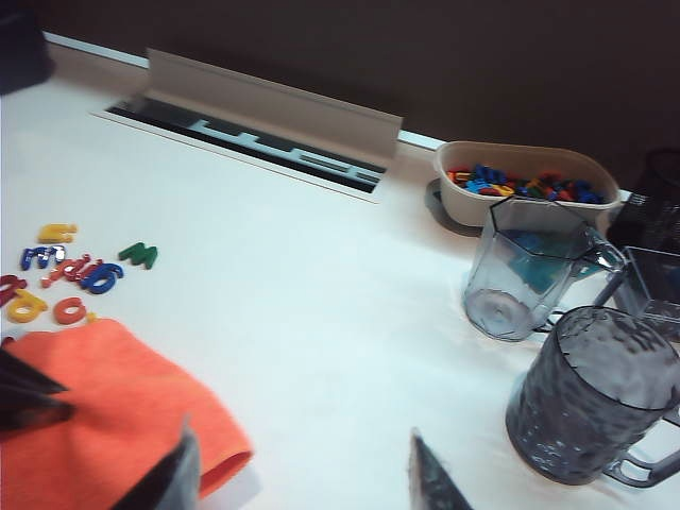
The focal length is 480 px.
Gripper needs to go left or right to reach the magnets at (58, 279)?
left
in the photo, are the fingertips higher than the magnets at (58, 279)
no
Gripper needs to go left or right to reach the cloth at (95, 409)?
left
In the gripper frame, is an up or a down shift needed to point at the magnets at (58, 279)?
down
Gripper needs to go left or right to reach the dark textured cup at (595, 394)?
right
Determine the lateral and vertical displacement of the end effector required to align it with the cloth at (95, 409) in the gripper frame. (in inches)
4.8 inches left and 4.6 inches down
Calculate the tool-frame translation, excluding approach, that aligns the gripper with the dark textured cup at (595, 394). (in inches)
5.7 inches right and 4.9 inches down
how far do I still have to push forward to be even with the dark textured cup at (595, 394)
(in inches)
approx. 5.1 inches
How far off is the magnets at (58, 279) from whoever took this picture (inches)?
approx. 16.2 inches
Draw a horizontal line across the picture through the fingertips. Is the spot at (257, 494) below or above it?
below
